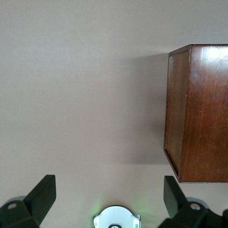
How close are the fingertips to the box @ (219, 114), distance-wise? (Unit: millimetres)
371 mm.
